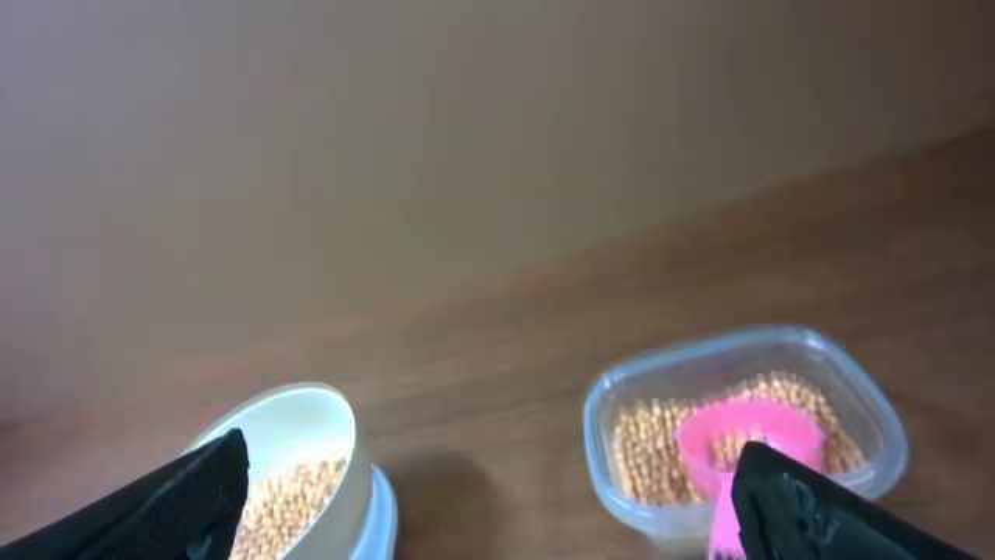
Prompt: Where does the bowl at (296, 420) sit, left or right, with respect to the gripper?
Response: Left

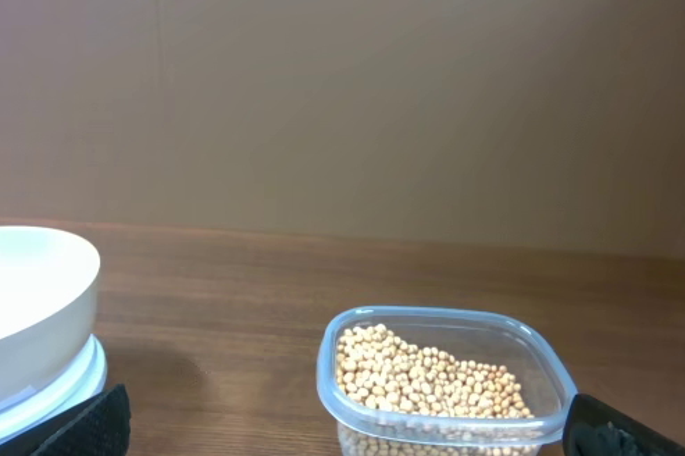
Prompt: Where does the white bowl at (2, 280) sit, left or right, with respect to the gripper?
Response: Left

